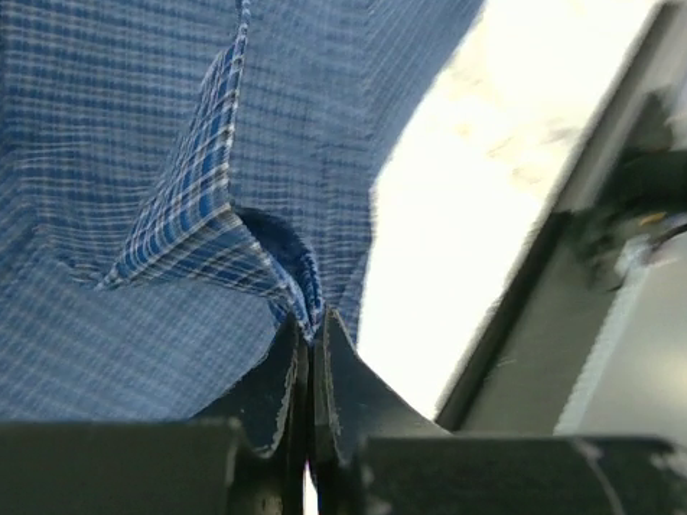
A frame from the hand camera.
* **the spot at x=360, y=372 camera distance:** 10.0 cm
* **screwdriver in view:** no
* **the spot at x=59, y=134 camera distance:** 24.0 cm
